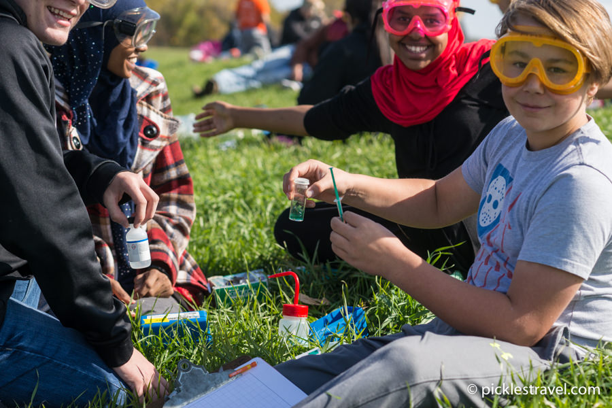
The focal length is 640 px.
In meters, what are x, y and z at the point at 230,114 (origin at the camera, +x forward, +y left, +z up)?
(3.63, 0.43, 0.51)

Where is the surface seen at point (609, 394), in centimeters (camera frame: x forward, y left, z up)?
(193, -91, -57)

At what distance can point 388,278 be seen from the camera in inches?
75.0

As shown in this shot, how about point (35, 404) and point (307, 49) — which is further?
point (307, 49)

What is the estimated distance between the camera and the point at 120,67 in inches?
111

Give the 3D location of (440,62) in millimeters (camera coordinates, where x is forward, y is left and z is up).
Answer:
(3031, -635, 667)

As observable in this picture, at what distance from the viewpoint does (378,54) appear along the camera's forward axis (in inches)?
226

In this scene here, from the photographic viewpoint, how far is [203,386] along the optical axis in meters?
2.05

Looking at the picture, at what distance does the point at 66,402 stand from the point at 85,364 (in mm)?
161

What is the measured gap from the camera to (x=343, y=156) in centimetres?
514

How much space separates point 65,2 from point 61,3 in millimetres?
20

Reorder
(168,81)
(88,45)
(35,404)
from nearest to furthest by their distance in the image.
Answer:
(35,404), (88,45), (168,81)

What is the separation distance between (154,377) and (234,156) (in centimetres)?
360

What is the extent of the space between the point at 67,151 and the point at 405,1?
1.65m

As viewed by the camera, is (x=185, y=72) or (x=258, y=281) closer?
(x=258, y=281)

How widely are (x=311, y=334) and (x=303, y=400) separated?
28.3 inches

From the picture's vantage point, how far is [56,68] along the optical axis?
269 cm

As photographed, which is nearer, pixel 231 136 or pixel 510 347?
pixel 510 347

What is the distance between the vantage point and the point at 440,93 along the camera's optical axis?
118 inches

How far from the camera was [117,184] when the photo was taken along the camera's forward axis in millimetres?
2260

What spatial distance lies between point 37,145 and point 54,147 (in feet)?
0.18

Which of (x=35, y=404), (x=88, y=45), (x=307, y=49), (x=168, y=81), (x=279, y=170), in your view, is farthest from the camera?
(x=168, y=81)

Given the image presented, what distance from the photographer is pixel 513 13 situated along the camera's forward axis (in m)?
1.88
